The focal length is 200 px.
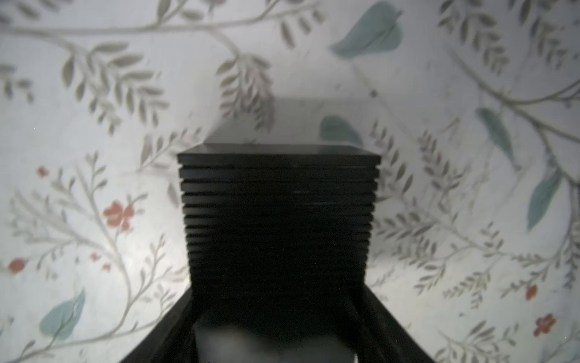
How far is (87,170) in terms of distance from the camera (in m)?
0.086

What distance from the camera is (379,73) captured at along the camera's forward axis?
0.089 metres

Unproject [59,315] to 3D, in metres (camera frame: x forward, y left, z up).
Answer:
(0.099, 0.107, -0.063)

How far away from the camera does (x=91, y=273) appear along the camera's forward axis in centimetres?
9.6

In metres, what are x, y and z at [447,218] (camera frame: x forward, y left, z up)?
(0.110, -0.091, -0.021)

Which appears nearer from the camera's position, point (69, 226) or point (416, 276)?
point (69, 226)

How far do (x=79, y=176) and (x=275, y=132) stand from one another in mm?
85

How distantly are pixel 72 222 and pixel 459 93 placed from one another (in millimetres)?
185

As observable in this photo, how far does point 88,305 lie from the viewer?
0.327 ft

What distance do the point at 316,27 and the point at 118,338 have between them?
0.553ft

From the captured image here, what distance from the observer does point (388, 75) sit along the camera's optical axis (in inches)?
3.55

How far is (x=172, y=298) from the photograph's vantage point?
10.3cm

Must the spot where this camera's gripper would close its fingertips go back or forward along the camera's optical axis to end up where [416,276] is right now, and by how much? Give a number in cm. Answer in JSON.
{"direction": "forward", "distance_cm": 2.2}

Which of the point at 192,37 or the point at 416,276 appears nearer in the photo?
the point at 192,37

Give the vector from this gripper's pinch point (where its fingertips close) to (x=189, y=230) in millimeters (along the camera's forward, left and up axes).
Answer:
(-29, 28, 34)

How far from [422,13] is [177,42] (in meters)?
0.102

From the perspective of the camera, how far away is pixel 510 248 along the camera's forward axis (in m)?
0.118

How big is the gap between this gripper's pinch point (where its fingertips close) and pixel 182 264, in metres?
0.048

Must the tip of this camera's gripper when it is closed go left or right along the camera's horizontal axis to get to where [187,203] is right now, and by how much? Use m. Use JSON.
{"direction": "left", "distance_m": 0.028}

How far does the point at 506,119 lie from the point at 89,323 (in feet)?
0.749

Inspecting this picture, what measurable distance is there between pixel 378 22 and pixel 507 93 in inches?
2.86

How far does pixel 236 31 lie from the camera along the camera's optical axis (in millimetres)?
81

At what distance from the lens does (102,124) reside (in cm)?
8.3

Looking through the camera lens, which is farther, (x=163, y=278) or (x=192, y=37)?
(x=163, y=278)

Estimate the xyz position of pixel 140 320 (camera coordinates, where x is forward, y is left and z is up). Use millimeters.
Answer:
(104, 71, -69)
